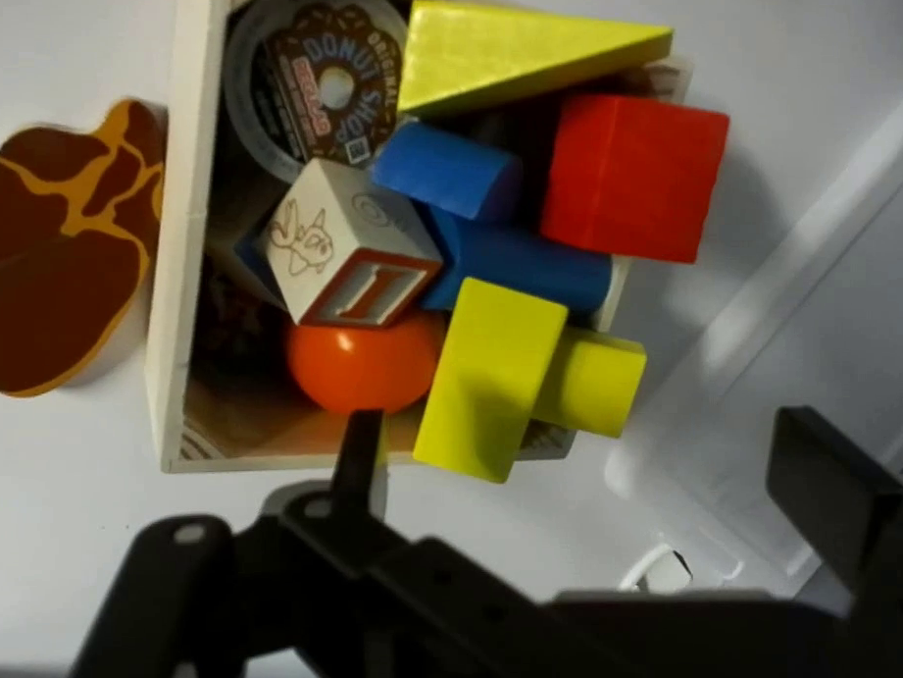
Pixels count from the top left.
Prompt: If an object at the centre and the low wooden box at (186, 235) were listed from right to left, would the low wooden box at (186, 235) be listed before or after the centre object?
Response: after

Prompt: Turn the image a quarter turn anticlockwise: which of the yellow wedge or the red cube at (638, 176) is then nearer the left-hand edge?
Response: the yellow wedge

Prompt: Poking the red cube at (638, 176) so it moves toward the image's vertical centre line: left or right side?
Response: right

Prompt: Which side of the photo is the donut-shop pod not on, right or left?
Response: right

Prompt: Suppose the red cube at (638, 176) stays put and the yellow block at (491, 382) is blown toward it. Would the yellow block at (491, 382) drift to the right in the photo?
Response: yes

